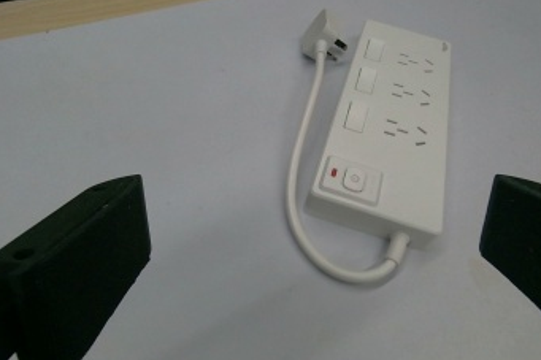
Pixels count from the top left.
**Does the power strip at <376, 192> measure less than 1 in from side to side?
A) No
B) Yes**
A

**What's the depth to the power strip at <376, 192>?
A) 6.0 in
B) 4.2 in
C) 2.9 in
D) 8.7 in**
D

